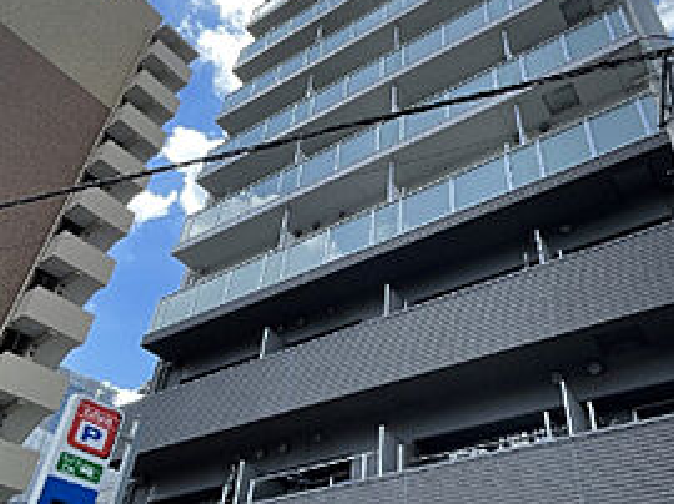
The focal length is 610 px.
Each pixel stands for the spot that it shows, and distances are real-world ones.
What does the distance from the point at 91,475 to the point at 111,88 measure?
68.9 ft

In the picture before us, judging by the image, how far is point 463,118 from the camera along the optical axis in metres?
12.6

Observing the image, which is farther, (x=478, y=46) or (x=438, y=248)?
(x=478, y=46)

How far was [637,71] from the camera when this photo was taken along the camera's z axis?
432 inches

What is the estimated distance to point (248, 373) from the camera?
11.9 meters

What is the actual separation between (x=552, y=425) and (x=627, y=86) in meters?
7.13

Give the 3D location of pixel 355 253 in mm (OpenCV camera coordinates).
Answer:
(463, 23, 11970)

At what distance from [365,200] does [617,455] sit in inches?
366

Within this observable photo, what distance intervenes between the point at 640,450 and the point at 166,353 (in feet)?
36.7

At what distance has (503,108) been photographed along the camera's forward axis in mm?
12293

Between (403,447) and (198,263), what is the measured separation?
358 inches

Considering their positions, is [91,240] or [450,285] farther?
[91,240]

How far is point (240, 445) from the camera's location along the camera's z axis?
12267mm

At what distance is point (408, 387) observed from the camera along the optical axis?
9.91 m

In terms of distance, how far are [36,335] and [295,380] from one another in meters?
12.5

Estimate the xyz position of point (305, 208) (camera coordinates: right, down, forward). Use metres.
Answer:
(-0.63, -1.06, 15.03)

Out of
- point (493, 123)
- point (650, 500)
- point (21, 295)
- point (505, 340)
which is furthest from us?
point (21, 295)

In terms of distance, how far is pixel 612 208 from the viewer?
1019 centimetres

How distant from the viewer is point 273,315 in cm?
1360

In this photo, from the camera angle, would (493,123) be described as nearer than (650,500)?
No

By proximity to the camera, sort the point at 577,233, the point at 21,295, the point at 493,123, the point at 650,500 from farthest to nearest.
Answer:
the point at 21,295 > the point at 493,123 > the point at 577,233 > the point at 650,500

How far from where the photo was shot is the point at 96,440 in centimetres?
739

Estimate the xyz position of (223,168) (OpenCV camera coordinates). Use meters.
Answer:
(-3.11, -2.41, 18.13)
